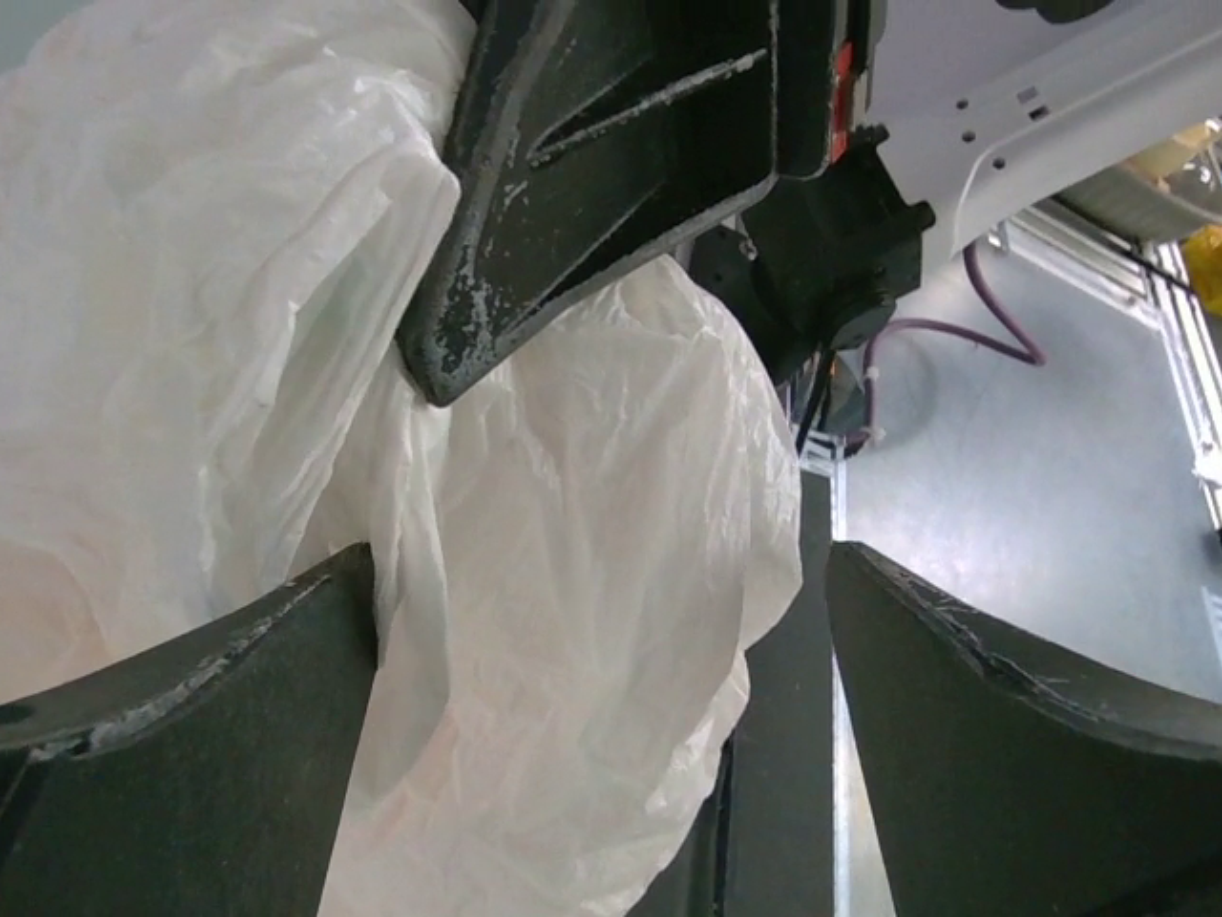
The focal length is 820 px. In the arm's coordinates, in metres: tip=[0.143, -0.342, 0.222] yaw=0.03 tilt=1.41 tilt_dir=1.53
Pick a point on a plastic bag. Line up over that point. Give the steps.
Plastic bag: pixel (235, 199)
Going straight down, the gripper lands at: (606, 564)
Offset right in the picture ≈ -0.069 m
Offset up in the picture ≈ 0.021 m
Picture right, in the arm's axes = (cos(yaw), sin(yaw)) = (cos(0.03), sin(0.03)) = (1.000, 0.030)
Picture up, in the arm's axes = (-sin(yaw), cos(yaw)) = (-0.030, 1.000)
Move = offset right · picture right + offset up · picture up = -0.069 · (1.000, 0.030) + 0.021 · (-0.030, 1.000) = (-0.070, 0.019) m
Goal = tip + move = (0.143, -0.342) + (-0.070, 0.019) = (0.073, -0.323) m
Length of the move = √((-0.070)² + 0.019²) = 0.073 m
Already lined up (within 0.02 m)? 0.073 ≥ 0.02, so no
